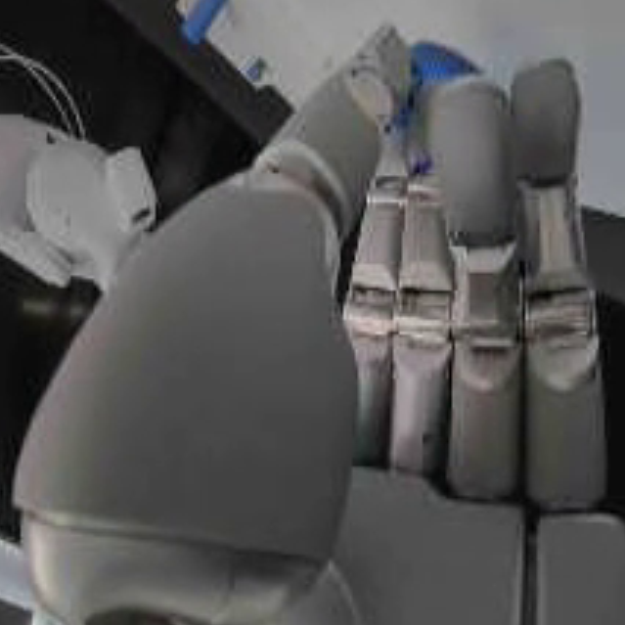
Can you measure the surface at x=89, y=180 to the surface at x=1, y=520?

That's roughly 1.435 metres.

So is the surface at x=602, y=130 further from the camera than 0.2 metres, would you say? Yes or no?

No

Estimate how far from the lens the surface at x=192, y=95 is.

That's 0.777 metres.

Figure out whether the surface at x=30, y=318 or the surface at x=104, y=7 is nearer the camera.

The surface at x=104, y=7 is nearer the lens.

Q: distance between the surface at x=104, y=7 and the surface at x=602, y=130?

Roughly 0.725 metres in a straight line.

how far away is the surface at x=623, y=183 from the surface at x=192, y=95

0.813 metres

